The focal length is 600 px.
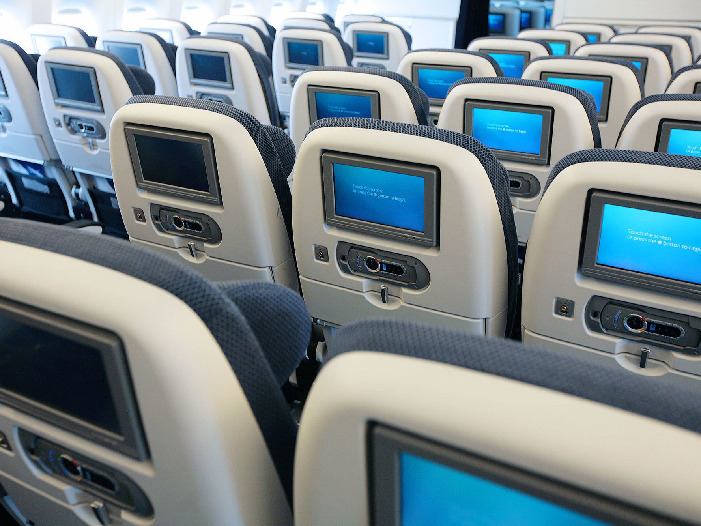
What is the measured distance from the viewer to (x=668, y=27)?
7.34 m

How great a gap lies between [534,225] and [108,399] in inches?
42.2

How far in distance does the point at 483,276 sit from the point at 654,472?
115 cm

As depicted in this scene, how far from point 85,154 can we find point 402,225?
2.73m

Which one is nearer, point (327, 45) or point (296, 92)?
point (296, 92)

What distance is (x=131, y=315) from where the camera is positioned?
71 centimetres

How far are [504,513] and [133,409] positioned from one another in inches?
18.9

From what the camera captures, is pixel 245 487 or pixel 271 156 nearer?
pixel 245 487

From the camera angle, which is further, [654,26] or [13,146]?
[654,26]

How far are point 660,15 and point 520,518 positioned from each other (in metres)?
10.8

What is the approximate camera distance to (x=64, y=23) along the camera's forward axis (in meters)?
7.33

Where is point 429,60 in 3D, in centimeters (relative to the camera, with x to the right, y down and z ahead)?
(48, -123, 365)

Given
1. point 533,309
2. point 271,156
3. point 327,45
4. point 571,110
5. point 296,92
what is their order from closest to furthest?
point 533,309 → point 271,156 → point 571,110 → point 296,92 → point 327,45

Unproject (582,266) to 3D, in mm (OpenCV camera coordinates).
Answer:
(558, 8, 1456)

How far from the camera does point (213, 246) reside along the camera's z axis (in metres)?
2.09

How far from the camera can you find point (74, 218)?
414cm

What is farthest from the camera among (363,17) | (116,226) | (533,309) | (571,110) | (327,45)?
(363,17)

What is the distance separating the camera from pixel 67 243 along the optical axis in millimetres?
830

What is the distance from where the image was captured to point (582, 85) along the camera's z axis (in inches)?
123

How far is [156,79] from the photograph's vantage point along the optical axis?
490cm

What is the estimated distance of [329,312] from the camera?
6.62 ft

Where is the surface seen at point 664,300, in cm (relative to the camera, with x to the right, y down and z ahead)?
(73, 9, 142)

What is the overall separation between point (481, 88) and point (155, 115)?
1258 mm
